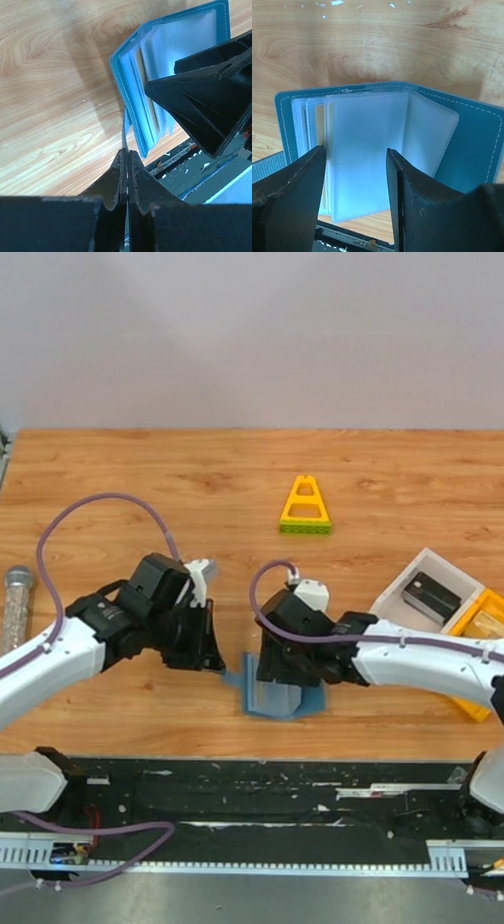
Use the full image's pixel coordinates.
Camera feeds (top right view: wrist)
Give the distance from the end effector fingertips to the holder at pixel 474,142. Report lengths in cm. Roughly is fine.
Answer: The fingertips are 7 centimeters from the holder at pixel 474,142.
